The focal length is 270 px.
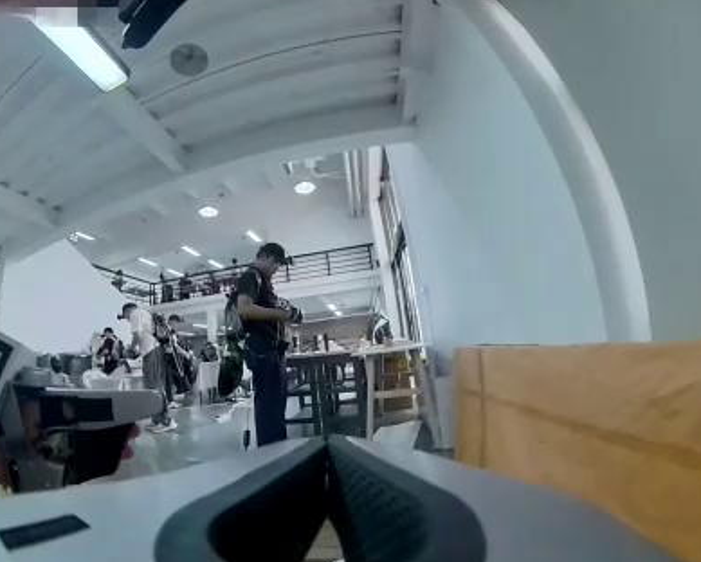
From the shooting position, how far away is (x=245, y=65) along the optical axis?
1.471 metres

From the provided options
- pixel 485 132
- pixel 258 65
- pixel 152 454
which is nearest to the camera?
pixel 485 132

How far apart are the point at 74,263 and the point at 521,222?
6.894 meters

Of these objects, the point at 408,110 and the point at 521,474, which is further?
the point at 408,110

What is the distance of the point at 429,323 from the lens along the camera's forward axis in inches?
102.28

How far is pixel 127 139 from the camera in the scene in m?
1.711

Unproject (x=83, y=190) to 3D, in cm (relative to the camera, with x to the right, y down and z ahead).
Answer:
(-278.0, -104.1, 204.1)

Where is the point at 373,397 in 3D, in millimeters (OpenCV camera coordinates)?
(178, 828, 1833)

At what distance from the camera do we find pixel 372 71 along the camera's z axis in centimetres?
171.4

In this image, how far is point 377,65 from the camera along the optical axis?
1.671 metres

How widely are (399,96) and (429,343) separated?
2238 millimetres

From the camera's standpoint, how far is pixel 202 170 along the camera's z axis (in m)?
2.027

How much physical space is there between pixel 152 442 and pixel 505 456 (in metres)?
3.160

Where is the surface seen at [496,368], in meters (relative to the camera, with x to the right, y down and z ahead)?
(0.681, 0.392, 1.148)

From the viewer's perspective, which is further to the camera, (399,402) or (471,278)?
(399,402)

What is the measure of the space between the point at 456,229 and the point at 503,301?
24.59 inches

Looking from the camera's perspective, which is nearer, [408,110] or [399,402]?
[408,110]

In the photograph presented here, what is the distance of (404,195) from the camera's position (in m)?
2.931

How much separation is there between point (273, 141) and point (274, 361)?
171.7 centimetres

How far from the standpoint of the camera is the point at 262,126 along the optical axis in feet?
6.740

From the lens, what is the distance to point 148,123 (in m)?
1.581

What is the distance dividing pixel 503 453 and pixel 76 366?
19.679ft

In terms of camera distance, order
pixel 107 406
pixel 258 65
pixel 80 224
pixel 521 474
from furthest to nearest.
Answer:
pixel 80 224
pixel 258 65
pixel 521 474
pixel 107 406
